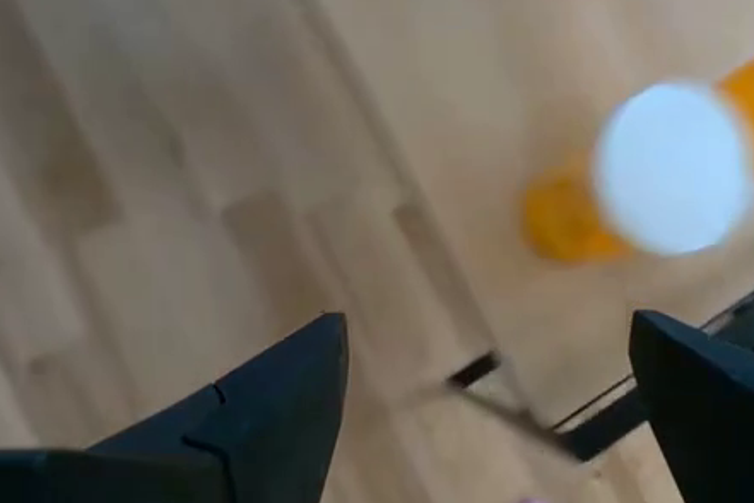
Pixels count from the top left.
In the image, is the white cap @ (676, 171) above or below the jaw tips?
above
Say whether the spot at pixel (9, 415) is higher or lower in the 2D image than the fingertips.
lower
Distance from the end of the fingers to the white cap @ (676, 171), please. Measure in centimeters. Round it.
7
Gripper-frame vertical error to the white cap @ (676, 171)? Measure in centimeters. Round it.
up by 2
